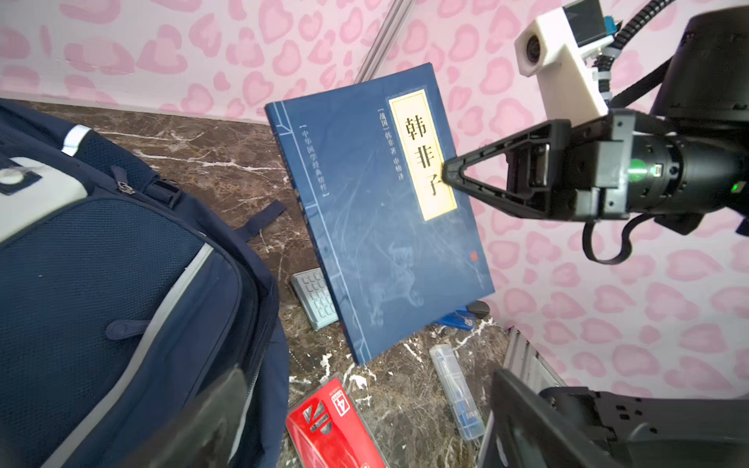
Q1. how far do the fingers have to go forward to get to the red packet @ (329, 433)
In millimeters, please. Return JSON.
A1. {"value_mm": 104}

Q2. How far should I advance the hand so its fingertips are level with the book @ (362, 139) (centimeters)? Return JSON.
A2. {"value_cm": 14.2}

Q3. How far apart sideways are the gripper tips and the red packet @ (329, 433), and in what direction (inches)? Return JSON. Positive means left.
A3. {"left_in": 1.4}

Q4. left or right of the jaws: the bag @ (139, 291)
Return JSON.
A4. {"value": "left"}

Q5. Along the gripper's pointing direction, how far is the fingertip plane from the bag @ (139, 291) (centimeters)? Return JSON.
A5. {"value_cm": 11.8}

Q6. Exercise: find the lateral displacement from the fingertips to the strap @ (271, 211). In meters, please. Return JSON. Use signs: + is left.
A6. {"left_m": 0.152}

